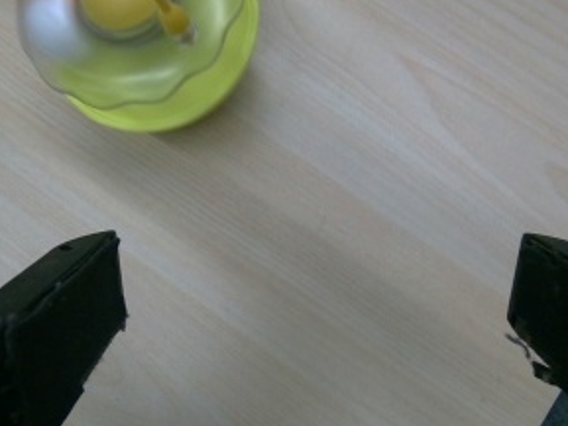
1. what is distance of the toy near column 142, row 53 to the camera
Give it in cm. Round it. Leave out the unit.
15
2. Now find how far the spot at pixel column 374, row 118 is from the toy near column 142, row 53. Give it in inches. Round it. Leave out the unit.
4
